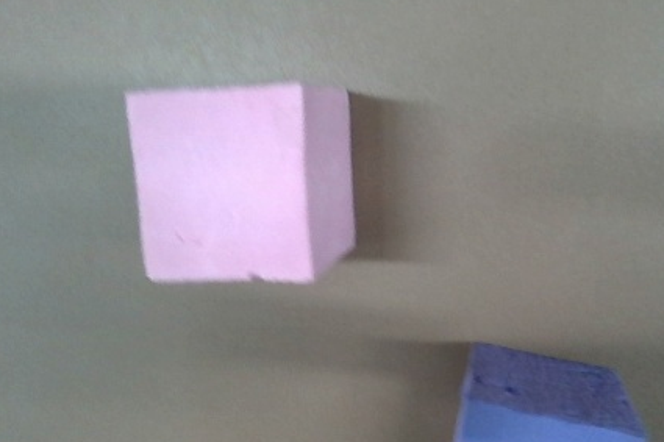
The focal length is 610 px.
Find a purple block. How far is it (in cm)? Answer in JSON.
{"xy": [538, 413], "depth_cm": 20.1}
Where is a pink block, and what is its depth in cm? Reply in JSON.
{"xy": [242, 171], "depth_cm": 19.4}
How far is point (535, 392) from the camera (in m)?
0.217
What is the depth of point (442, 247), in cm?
25.0
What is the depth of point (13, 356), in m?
0.296
